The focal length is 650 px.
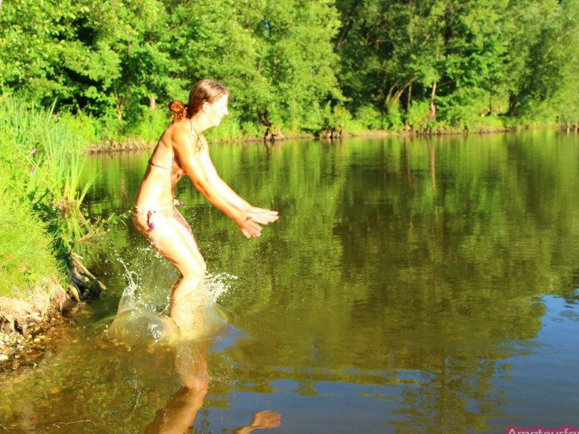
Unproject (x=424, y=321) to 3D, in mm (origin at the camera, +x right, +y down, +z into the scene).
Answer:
(1224, 948, 5961)

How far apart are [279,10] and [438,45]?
12.7 m

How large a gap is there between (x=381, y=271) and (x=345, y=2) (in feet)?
145

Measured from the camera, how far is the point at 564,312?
6160mm

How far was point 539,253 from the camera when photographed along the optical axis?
850 centimetres

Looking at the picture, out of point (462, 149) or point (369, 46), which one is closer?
point (462, 149)

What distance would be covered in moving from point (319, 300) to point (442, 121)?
41.8 m

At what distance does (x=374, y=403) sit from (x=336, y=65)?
45446 millimetres

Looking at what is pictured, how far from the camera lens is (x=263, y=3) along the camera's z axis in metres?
38.9

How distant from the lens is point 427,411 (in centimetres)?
424

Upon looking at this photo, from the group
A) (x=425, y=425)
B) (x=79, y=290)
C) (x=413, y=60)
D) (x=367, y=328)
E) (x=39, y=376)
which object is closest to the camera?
(x=425, y=425)

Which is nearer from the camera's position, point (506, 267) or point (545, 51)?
point (506, 267)

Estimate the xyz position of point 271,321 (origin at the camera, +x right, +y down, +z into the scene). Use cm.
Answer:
(-17, 96, 600)

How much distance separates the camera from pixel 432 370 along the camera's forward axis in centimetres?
488

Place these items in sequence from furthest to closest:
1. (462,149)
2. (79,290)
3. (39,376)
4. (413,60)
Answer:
(413,60), (462,149), (79,290), (39,376)

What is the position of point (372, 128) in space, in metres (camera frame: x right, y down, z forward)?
(5.92, -6.30, 46.74)

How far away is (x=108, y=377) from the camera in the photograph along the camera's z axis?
4856 millimetres

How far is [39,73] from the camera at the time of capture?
13372mm

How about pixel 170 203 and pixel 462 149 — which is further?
pixel 462 149

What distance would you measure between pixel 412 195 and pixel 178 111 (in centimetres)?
944

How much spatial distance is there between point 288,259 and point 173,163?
10.8ft

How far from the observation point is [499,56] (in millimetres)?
49279

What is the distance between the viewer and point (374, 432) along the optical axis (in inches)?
157
